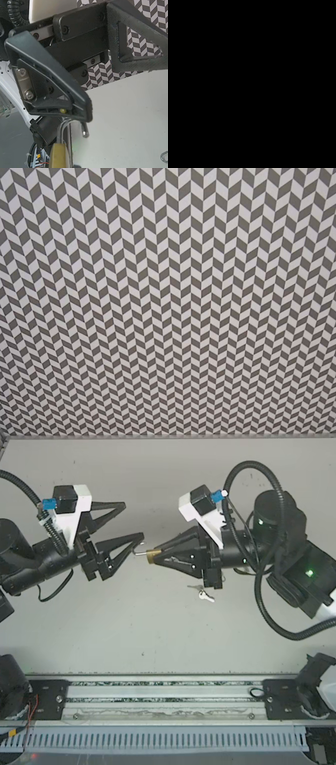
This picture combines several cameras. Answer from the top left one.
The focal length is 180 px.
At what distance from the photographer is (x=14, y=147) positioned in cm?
59.1

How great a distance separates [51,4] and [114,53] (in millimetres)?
74

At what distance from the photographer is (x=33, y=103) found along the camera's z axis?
139 mm

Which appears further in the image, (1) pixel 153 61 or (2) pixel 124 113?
(2) pixel 124 113

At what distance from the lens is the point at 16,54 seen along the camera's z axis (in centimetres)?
12.3

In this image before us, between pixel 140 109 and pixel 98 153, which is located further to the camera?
pixel 140 109

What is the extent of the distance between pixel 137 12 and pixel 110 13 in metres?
0.023

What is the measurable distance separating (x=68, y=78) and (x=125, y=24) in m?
0.093

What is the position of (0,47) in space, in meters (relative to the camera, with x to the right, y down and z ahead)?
(-0.129, -0.053, 0.251)

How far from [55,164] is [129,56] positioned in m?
0.124

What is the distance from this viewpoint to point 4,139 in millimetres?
636

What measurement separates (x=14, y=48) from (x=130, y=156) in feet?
1.459

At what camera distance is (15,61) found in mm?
127

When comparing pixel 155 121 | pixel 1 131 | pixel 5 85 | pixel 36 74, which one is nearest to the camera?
pixel 36 74

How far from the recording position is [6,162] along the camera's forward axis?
0.549 m

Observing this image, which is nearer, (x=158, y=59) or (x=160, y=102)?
(x=158, y=59)

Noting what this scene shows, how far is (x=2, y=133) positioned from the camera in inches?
26.05

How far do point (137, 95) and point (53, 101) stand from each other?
1.824 feet

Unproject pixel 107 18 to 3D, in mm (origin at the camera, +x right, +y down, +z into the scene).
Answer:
(21, -58, 169)

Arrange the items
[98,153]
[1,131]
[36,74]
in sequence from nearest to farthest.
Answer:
[36,74], [98,153], [1,131]

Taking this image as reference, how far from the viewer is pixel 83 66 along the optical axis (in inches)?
6.93

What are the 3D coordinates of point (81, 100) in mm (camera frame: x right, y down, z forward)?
(-2, 8, 95)

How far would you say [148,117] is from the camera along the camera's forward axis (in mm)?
561
